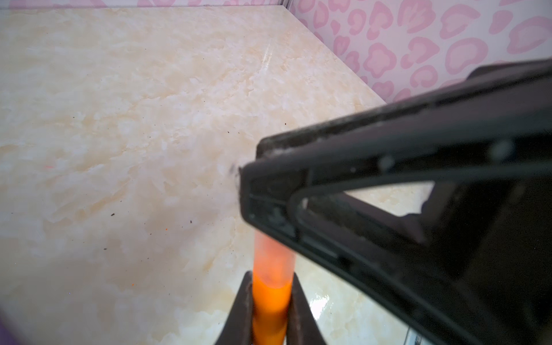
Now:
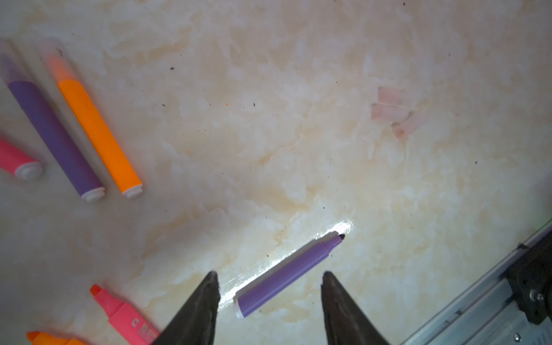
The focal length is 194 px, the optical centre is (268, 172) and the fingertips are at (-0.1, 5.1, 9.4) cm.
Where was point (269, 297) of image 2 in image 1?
out of view
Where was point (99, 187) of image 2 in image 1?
out of view
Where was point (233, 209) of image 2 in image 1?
[184, 328]
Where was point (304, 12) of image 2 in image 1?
[219, 144]
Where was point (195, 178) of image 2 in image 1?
[142, 309]
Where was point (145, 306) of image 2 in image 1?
out of view
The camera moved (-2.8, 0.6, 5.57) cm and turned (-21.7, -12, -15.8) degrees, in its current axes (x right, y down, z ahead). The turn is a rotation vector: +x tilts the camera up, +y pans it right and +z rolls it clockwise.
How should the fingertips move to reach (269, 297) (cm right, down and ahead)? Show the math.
Match in image 1: out of view, so can't triangulate
Estimated depth: about 17.8 cm
Right of the camera: about 0.1 cm
Down from the camera: about 10.8 cm
Offset = (right, down, depth) - fingertips = (0.1, 10.8, 17.8) - (-0.1, 5.1, 9.4) = (0.2, 5.7, 8.4) cm
Between the fingers? no
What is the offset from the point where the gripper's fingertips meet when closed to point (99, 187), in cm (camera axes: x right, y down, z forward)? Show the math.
Match in image 1: out of view, so can't triangulate
Estimated depth: about 15.4 cm
Right of the camera = (x - centre x) * depth / focal length = (99 - 268) * 15.4 / 194 = -13.4 cm
Down from the camera = (y - centre y) * depth / focal length = (187 - 172) * 15.4 / 194 = 1.2 cm
Offset = (right, down, depth) - fingertips = (-13.4, 1.2, 15.4) - (-0.1, 5.1, 9.4) = (-13.3, -3.9, 6.0) cm
Between the fingers? no
